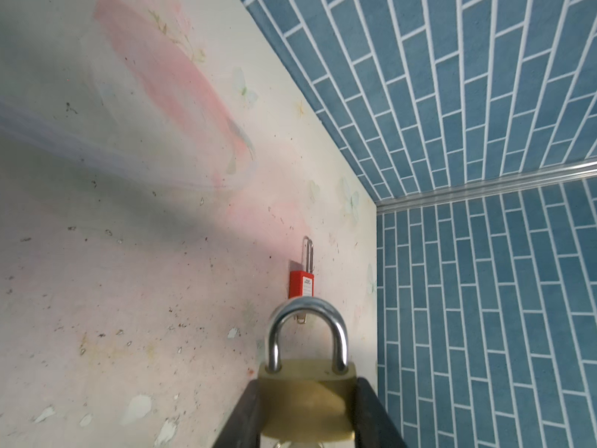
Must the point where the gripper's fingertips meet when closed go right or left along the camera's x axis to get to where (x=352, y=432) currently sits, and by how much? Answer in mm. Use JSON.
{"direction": "right", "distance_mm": 17}

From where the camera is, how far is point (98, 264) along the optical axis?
18.5 cm

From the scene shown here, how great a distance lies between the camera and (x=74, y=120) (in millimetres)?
190

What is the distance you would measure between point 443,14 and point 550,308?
62.1 centimetres

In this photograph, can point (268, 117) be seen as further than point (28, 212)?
Yes

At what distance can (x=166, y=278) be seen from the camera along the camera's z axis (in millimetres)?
224

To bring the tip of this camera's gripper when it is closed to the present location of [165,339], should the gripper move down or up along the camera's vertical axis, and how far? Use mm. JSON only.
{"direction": "down", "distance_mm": 35}

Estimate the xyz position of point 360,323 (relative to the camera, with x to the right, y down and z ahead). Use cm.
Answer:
(14.9, 22.8, 58.6)

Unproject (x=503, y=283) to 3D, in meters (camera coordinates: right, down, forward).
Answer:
(0.524, 0.145, 0.616)

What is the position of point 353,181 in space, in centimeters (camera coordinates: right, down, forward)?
(14.3, -9.9, 66.0)

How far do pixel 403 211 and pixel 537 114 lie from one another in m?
0.390

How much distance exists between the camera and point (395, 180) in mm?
756

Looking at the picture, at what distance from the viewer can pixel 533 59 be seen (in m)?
0.421

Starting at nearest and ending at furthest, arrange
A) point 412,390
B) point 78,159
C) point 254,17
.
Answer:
point 78,159 → point 254,17 → point 412,390

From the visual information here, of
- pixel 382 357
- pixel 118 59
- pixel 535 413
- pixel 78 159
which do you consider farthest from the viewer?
pixel 382 357

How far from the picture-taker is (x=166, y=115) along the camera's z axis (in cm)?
25.0

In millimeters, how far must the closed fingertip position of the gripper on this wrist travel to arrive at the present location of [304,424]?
11

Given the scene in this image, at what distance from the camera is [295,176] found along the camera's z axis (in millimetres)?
428

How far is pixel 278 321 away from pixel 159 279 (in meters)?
0.178

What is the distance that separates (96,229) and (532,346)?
81.8 centimetres

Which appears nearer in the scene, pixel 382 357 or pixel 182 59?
pixel 182 59

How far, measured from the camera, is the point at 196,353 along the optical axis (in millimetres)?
235

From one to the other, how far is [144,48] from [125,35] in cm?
1.5

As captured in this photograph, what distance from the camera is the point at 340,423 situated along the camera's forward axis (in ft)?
0.260

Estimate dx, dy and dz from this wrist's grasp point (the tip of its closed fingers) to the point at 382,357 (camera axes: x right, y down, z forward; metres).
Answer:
(0.246, 0.311, 0.619)

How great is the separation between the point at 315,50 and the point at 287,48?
4.8 cm
